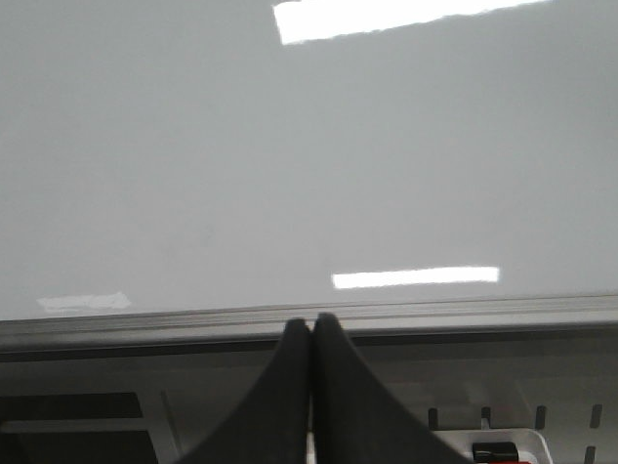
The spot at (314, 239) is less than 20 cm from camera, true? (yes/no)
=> No
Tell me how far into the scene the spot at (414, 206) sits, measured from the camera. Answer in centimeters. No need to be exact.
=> 30
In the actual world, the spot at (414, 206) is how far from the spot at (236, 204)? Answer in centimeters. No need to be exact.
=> 12
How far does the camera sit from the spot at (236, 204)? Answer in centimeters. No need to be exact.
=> 32
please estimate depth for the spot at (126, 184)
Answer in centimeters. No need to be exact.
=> 33
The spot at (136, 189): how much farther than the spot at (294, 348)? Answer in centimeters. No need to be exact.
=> 23
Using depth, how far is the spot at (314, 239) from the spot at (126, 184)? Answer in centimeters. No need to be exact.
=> 14
